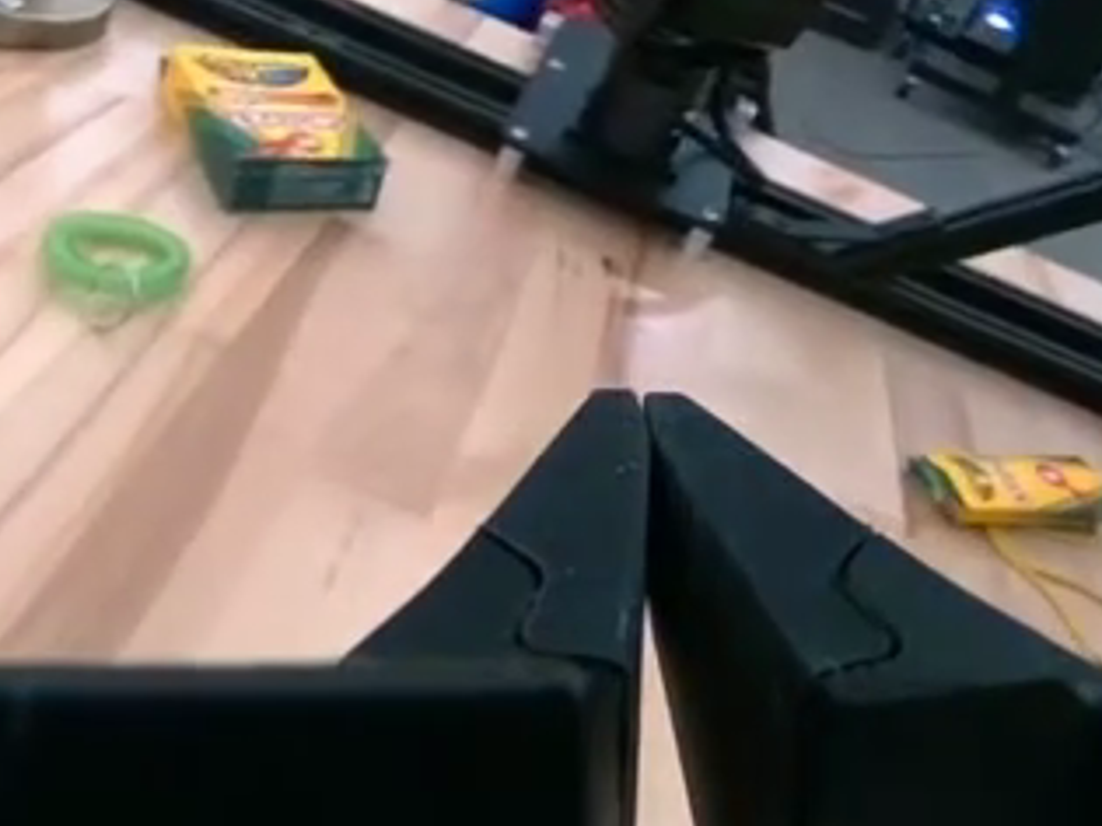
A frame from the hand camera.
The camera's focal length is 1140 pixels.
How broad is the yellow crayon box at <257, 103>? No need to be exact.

Roughly 8 centimetres

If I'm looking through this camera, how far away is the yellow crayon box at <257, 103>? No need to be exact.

Roughly 51 centimetres

